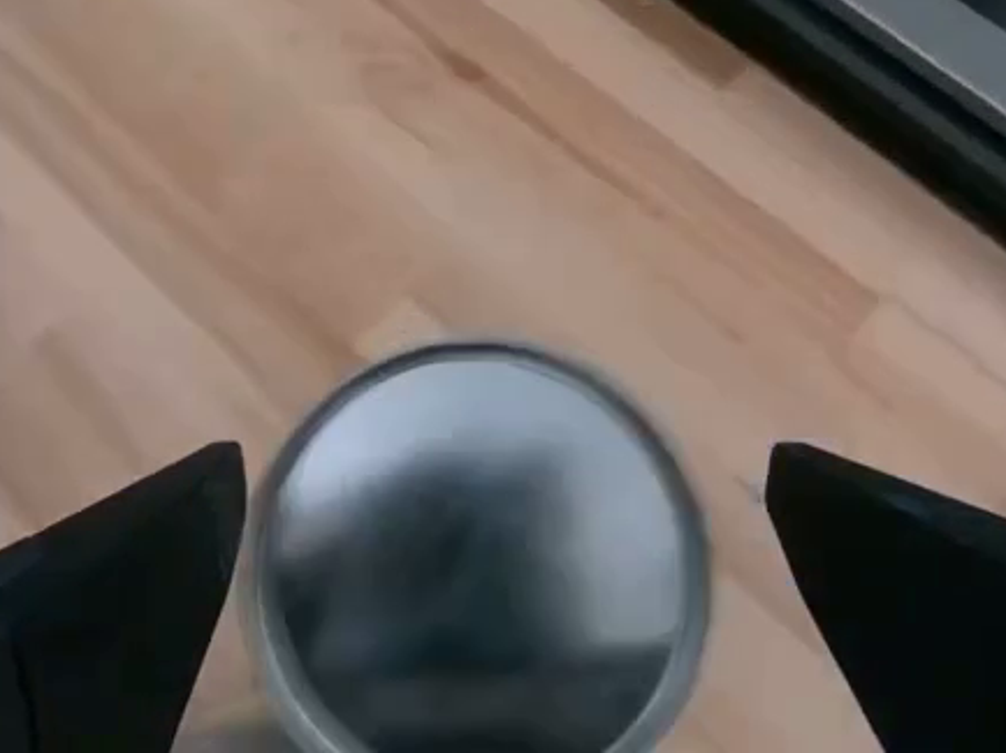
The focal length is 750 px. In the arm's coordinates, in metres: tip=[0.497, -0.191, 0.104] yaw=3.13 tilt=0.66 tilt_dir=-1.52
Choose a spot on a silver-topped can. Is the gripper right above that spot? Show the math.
Silver-topped can: pixel (476, 543)
Spot straight below the gripper: (520, 473)
Gap right in the picture: about -0.007 m
Gap up in the picture: about -0.010 m
Picture right, in the arm's axes = (cos(yaw), sin(yaw)) = (cos(3.13), sin(3.13)) = (-1.000, 0.012)
Picture up, in the arm's axes = (-sin(yaw), cos(yaw)) = (-0.012, -1.000)
Move = gap right * picture right + gap up * picture up = -0.007 * (-1.000, 0.012) + (-0.010) * (-0.012, -1.000) = (0.007, 0.010) m
New position = tip + move = (0.497, -0.191) + (0.007, 0.010) = (0.504, -0.181) m
Length of the move = sqrt(0.007^2 + 0.010^2) = 0.012 m
Lined up (within 0.02 m)? 0.012 < 0.02, so yes
